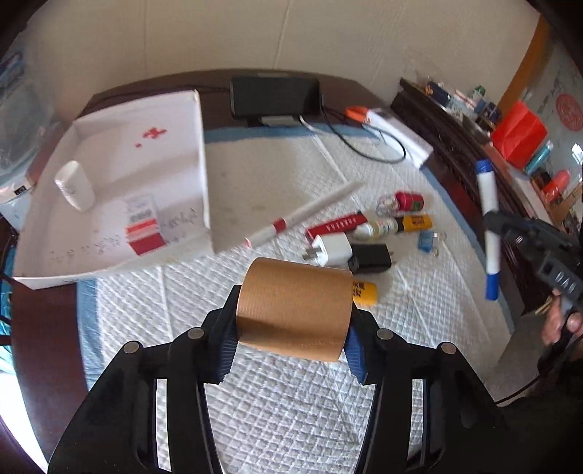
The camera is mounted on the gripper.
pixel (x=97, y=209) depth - 0.192 meters
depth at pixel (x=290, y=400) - 0.149 meters
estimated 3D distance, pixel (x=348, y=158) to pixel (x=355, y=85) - 0.456 meters
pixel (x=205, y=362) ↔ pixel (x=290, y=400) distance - 0.125 meters
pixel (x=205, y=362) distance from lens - 0.066 meters
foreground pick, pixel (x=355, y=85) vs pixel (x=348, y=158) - Pixel (x=348, y=158)
